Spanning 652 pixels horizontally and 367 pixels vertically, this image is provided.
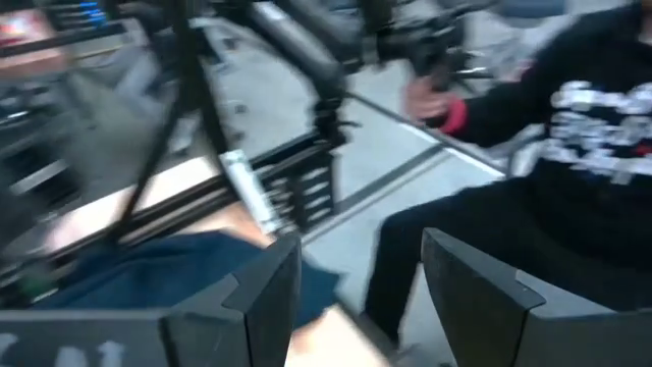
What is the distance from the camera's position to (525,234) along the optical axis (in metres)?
0.689

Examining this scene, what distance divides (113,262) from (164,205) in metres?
0.128

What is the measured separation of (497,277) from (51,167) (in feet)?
1.169

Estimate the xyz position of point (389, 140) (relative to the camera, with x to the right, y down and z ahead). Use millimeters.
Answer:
(373, -290, 2048)

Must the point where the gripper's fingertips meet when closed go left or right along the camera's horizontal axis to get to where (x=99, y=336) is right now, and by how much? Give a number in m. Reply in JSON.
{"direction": "left", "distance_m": 0.035}

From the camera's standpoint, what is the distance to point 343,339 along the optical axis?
16.25 inches

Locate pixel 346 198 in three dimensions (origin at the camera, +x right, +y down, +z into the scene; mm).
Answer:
(88, 57, 1671)

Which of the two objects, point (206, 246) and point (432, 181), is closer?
point (206, 246)

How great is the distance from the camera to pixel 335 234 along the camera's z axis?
4.921 feet

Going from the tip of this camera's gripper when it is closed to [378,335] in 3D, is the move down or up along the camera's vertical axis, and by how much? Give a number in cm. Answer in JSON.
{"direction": "down", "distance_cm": 16.9}

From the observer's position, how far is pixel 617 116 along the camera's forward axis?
50.8 centimetres

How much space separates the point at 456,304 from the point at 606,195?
64.1 centimetres

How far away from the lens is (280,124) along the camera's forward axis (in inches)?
82.55

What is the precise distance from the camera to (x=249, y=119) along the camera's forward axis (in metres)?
2.150

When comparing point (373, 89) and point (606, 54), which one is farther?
point (373, 89)

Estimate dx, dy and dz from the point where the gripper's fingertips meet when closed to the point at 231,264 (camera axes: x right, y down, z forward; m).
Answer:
(-0.156, 0.097, 0.383)

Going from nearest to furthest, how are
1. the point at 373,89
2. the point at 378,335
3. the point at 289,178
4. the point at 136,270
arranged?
the point at 378,335 → the point at 136,270 → the point at 289,178 → the point at 373,89

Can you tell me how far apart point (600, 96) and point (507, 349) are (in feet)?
2.084

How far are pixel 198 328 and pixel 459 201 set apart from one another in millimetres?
827

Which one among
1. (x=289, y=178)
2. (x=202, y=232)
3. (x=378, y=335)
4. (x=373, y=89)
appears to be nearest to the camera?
(x=378, y=335)

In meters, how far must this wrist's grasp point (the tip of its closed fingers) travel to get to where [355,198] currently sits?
1.563

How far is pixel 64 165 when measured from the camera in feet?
0.973

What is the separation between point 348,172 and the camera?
5.968ft

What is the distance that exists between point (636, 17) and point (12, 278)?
0.956 metres

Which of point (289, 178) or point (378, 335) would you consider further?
point (289, 178)

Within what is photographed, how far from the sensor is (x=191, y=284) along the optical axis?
0.466m

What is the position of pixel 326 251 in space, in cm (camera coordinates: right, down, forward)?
(-1.3, 27.9, 143.7)
